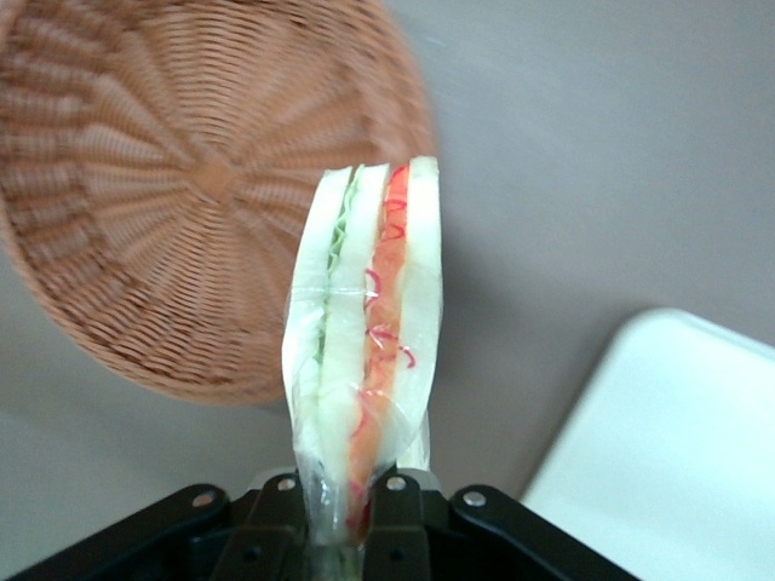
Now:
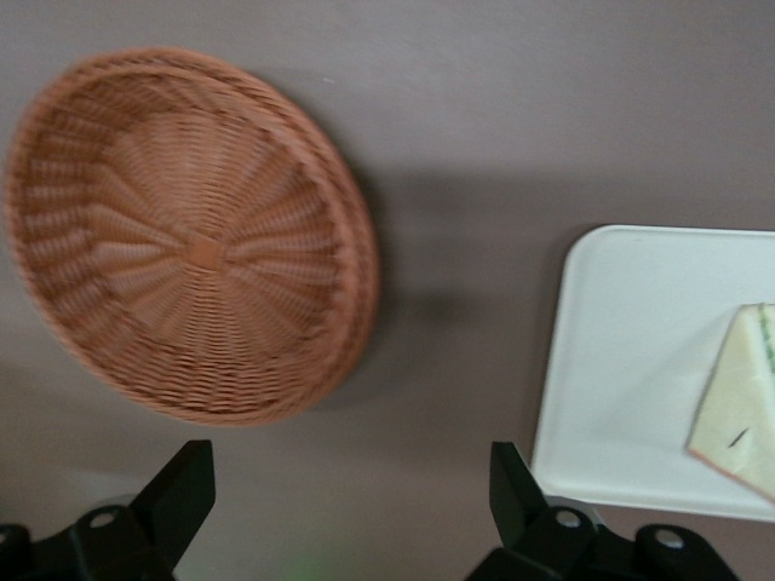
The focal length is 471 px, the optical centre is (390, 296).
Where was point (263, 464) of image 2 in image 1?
[178, 453]
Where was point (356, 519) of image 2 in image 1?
hidden
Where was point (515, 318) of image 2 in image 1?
[538, 382]
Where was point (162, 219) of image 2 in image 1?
[181, 123]
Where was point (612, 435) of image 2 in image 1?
hidden
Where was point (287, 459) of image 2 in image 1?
[209, 457]
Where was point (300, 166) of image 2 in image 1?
[368, 122]
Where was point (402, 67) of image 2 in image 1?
[525, 55]
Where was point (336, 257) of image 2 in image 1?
hidden
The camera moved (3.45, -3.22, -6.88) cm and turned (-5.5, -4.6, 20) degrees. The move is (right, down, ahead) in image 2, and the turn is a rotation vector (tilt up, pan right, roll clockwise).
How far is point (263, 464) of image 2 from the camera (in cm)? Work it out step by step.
Same point in image 1: (178, 453)
Lens distortion: small
Corrected for the turn = (178, 453) rotated by (5.5, 4.6, -20) degrees = (281, 454)
Shift in x = 281 - 263 = 18 px
Pixels from centre = 281 - 390 = -109 px
Depth = (focal length · move right - pixels from centre · move ahead) / shift = (471 · 3.45 - (-109) · (-6.88)) / 18 = (1624.95 - 749.92) / 18 = 875.03 / 18 = 48.6 cm
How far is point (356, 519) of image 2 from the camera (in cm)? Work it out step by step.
Same point in image 1: hidden, so can't triangulate
Depth by eye ≈ 50.1 cm
